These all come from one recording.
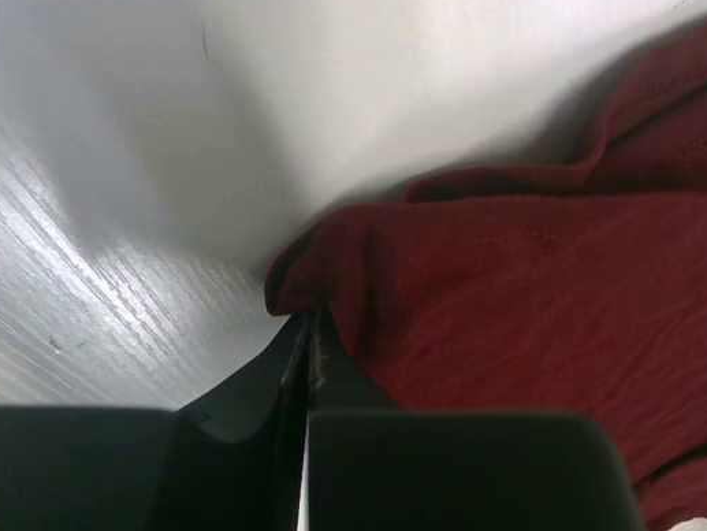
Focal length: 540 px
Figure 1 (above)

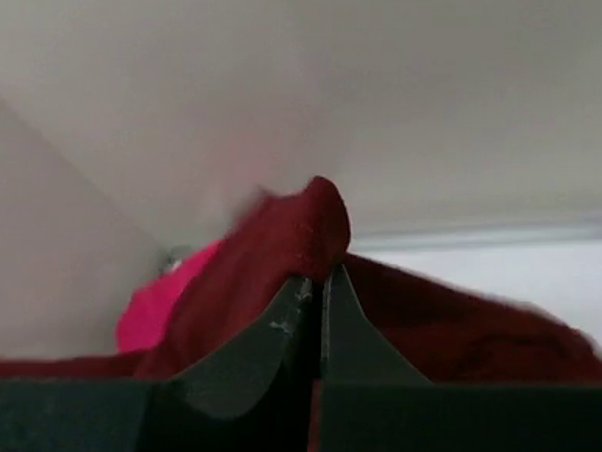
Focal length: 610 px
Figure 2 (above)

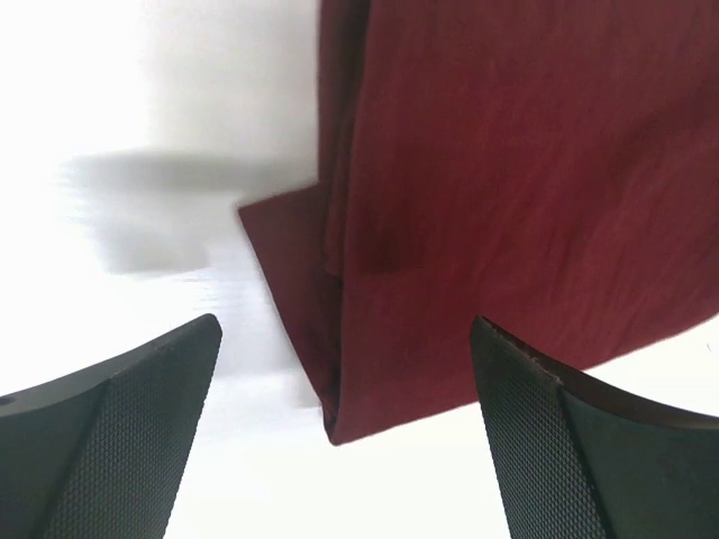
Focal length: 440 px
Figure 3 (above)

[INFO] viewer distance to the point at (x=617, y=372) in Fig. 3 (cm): 32.3
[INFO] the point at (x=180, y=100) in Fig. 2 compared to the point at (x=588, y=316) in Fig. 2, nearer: point at (x=588, y=316) in Fig. 2
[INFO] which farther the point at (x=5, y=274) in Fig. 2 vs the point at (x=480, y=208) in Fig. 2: point at (x=5, y=274) in Fig. 2
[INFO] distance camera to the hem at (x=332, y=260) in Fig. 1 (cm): 13.4
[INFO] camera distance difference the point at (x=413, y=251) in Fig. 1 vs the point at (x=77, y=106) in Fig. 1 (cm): 4.5
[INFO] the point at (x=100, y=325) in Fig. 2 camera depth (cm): 101.8
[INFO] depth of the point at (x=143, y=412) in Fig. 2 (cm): 3.4
